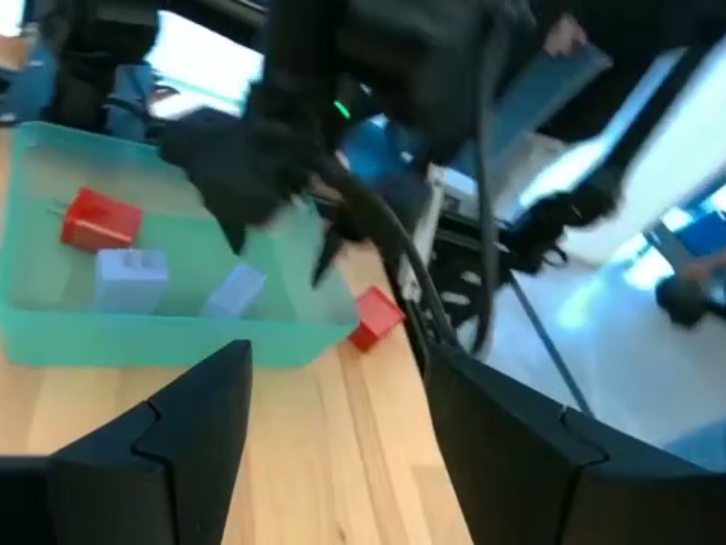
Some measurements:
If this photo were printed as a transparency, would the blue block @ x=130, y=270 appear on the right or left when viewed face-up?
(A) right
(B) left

(B) left

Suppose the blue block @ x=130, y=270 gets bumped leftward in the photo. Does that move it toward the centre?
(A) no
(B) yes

(A) no

